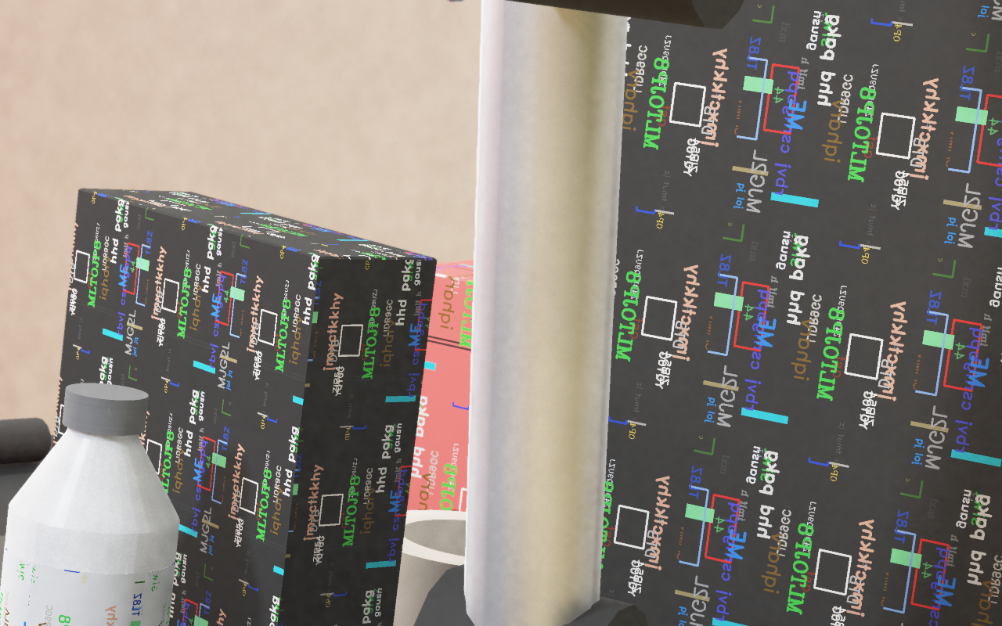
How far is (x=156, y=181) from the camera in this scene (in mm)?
4174

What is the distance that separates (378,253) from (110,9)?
3291mm

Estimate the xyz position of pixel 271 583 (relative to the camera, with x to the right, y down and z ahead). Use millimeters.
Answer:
(-86, 101, 990)

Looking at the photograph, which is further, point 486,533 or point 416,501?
point 416,501

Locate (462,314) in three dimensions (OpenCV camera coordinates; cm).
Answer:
(-2.0, 0.1, 137.4)

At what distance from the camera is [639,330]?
3.366 ft

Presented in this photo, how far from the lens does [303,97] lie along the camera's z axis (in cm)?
401.1

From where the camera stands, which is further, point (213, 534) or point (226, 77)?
point (226, 77)

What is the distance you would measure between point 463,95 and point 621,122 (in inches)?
120.31

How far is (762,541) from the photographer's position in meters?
1.011

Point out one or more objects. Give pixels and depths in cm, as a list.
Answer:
- bottle (91, 523): 94.4 cm

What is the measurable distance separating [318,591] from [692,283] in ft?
0.603

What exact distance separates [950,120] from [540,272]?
226 millimetres

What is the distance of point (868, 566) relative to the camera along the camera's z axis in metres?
0.993

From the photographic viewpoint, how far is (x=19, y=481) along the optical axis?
1.461 m

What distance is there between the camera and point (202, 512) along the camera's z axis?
1.023 m

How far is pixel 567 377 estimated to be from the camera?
822 mm

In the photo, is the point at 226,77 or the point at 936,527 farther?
the point at 226,77
